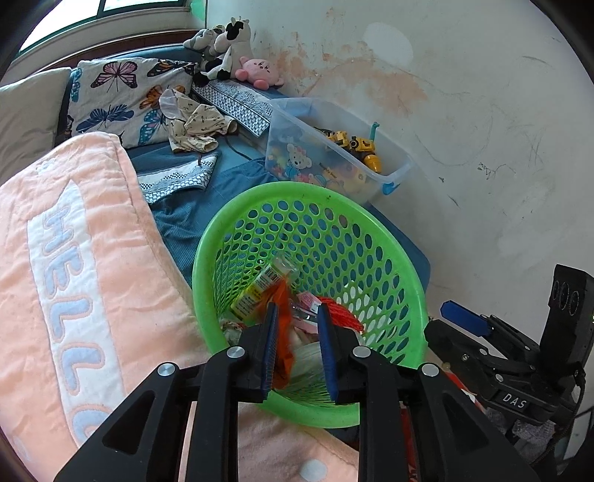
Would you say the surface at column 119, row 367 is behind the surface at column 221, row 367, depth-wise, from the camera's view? yes
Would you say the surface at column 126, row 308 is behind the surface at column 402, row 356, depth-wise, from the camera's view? no
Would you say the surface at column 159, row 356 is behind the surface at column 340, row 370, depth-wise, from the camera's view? yes
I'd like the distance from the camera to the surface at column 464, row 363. approx. 11.0 cm
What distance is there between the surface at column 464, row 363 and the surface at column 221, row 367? approx. 15.1 cm
